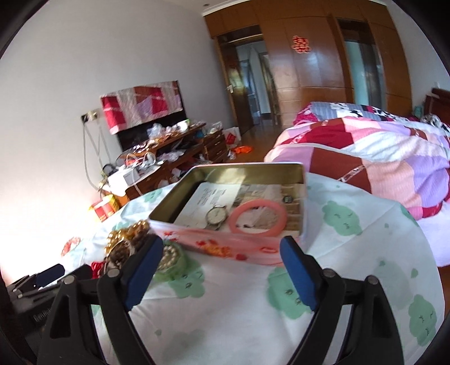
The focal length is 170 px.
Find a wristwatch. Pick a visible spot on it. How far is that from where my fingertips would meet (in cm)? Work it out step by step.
Where the fingertips would meet: at (221, 239), depth ~ 12.9 cm
Wristwatch: at (218, 214), depth ~ 24.3 cm
Forward = object depth - fingertip depth = 24.3 - 12.9 = 11.4 cm
Right of the fingertips ~ -0.3 cm
Down from the fingertips ~ -0.4 cm
Distance = sqrt(forward**2 + right**2 + down**2) = sqrt(11.4**2 + (-0.3)**2 + (-0.4)**2) = 11.4 cm
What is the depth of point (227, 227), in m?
0.23
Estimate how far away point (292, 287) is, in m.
0.14
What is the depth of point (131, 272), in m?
0.07
